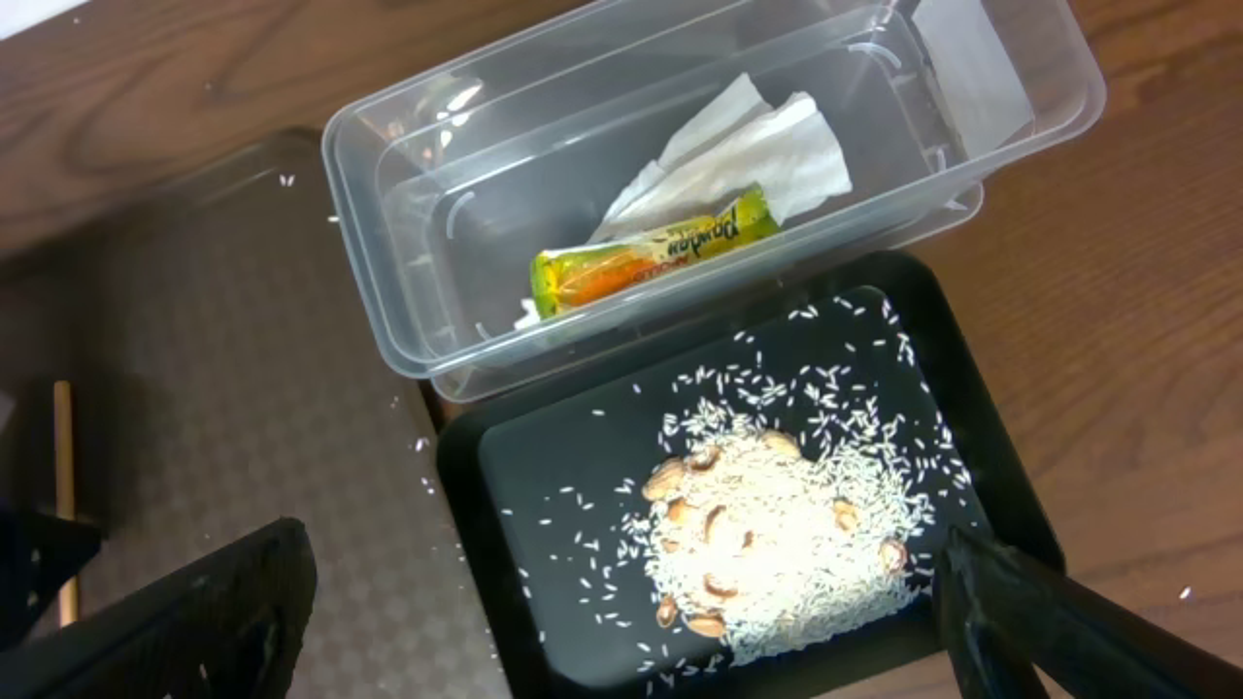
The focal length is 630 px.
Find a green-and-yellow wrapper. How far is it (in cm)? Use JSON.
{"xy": [585, 272], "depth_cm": 32.9}
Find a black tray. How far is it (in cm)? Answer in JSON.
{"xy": [533, 445], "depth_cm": 35.6}
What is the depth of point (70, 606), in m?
0.373
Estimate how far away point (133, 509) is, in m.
0.379
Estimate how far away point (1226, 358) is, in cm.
32.8
